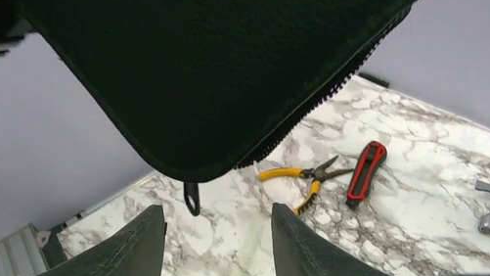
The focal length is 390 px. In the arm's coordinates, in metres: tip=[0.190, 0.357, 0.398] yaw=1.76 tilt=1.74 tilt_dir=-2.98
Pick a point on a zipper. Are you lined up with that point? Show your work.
Zipper: pixel (272, 141)
Where the gripper would land if it went straight down: (216, 213)
Offset right in the picture ≈ 0.025 m
Offset up in the picture ≈ -0.013 m (measured parallel to the ground, though from here the point appears above the landing spot)
Picture right, in the arm's axes = (cos(yaw), sin(yaw)) = (cos(1.76), sin(1.76)) = (-0.188, 0.982)
Picture up, in the arm's axes = (-sin(yaw), cos(yaw)) = (-0.982, -0.188)
Move = offset right × picture right + offset up × picture up = 0.025 × (-0.188, 0.982) + (-0.013) × (-0.982, -0.188) = (0.008, 0.027) m
New position = tip + move = (0.190, 0.357) + (0.008, 0.027) = (0.198, 0.384) m
Length of the move = √(0.008² + 0.027²) = 0.028 m
Lined up (within 0.02 m)? 0.028 ≥ 0.02, so no
